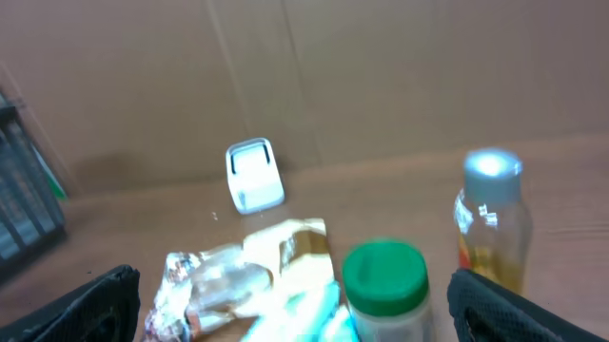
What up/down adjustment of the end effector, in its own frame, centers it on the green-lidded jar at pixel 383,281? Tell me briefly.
Move 101mm down.
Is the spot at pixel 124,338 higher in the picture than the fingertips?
No.
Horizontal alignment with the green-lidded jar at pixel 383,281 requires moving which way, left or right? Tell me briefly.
Confirmed: right.
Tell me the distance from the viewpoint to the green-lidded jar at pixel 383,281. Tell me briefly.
It's about 230mm away.
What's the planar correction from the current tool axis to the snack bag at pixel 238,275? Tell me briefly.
Move 75mm to the left and 190mm down.
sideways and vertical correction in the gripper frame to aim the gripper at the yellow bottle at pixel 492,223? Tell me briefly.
Move the gripper 120mm to the right and 41mm down.
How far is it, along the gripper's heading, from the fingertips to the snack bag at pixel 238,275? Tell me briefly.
Roughly 202mm ahead of the tips.
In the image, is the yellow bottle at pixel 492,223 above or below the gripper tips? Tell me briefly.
In the image, the yellow bottle at pixel 492,223 is above the gripper tips.
